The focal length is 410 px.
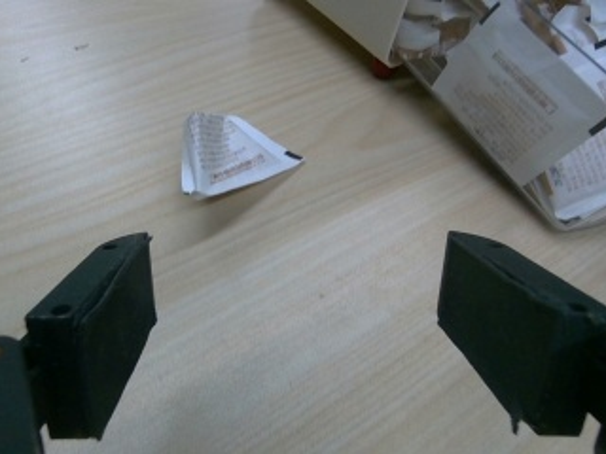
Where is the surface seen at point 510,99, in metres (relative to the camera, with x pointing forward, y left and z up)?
(0.187, -0.089, 0.056)

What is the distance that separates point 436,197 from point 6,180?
0.651 feet

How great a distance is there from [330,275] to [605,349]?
10.6 cm

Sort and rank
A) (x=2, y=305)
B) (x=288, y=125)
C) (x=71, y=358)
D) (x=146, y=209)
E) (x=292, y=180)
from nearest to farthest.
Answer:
(x=71, y=358), (x=2, y=305), (x=146, y=209), (x=292, y=180), (x=288, y=125)

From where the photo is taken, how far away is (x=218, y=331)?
0.483 ft

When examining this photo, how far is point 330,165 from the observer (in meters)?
0.206

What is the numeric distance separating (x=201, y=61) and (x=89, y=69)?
6.5cm

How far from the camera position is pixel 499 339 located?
82 mm

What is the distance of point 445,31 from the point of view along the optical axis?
0.695 ft

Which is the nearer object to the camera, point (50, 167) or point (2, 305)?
point (2, 305)

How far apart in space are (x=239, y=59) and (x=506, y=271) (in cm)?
21.6

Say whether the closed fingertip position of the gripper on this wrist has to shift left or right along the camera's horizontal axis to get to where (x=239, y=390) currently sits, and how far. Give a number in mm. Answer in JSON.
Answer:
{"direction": "left", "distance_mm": 20}

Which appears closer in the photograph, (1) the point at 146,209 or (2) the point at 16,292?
(2) the point at 16,292

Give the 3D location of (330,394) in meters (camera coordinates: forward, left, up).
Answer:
(0.140, -0.009, -0.057)

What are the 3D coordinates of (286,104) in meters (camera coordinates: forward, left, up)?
(0.230, 0.010, 0.068)

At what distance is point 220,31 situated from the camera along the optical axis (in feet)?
0.876

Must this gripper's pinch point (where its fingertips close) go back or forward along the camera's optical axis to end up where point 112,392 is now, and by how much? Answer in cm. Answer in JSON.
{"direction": "back", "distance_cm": 4.0}

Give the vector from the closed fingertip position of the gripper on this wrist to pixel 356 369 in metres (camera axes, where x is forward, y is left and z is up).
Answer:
(0.033, -0.020, -0.043)

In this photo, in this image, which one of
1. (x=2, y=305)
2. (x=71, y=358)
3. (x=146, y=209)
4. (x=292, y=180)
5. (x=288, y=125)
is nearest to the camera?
(x=71, y=358)

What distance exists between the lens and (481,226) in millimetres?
196

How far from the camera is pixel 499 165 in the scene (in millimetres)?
204

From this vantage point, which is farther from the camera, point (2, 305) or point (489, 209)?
point (489, 209)

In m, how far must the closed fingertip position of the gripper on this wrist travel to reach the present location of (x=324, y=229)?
0.069

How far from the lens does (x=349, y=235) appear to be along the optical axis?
0.596 ft

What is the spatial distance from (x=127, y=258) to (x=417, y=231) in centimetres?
13.7

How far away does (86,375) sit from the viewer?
6.3cm

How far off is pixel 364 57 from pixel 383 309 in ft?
0.580
